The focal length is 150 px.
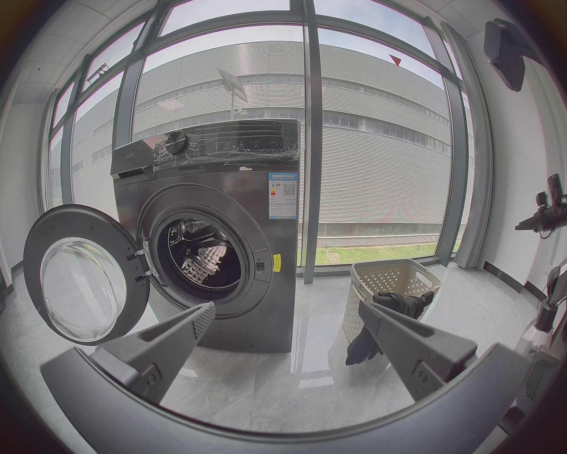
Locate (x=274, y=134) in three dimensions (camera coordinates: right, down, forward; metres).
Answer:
(-0.018, -0.204, 0.309)

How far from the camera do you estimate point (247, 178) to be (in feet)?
1.104

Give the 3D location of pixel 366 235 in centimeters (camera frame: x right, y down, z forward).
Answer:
(65.5, 6.8, 111.0)

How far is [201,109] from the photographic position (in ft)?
2.637

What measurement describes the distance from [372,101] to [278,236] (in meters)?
1.150

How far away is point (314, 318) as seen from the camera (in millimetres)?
752

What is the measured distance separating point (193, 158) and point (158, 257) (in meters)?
0.333

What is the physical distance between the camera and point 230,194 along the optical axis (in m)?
0.347

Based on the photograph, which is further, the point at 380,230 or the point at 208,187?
the point at 380,230

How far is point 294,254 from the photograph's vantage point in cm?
39.8

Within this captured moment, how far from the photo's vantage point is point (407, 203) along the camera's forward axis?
3.379 feet

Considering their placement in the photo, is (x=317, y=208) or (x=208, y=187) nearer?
(x=208, y=187)

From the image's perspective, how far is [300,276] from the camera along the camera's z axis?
1.117 meters

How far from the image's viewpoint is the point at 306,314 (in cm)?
78.2

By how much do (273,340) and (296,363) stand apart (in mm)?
157

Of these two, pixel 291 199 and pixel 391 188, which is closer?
pixel 291 199

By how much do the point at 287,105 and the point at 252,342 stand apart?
1.259 metres

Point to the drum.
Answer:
[200,260]
